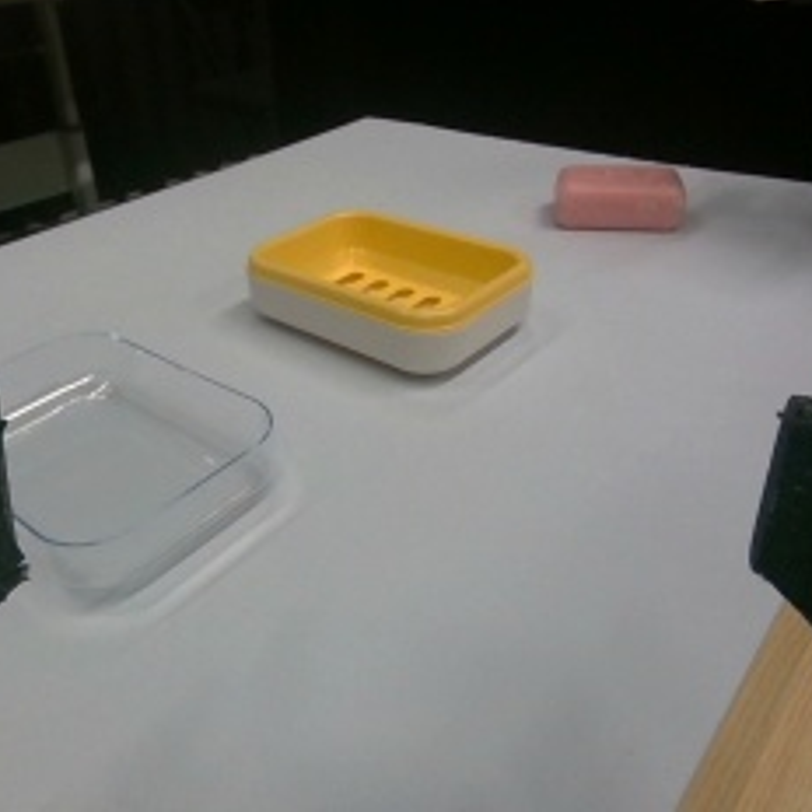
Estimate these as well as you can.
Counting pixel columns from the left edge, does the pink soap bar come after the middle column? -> yes
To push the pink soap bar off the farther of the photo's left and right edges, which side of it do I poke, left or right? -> right
